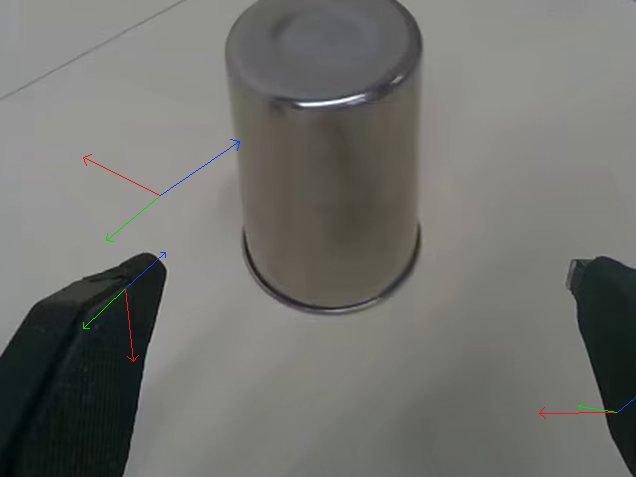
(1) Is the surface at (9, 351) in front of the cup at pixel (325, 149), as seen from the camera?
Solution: yes
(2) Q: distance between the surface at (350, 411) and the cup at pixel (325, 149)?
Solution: approx. 77mm
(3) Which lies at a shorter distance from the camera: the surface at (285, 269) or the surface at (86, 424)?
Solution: the surface at (86, 424)
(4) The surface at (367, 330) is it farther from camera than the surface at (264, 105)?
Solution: yes
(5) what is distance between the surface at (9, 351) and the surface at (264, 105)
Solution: approx. 86mm
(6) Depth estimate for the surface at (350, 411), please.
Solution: approx. 172mm
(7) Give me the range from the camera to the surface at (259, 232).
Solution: approx. 181mm
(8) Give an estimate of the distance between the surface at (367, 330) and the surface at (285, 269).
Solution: approx. 32mm
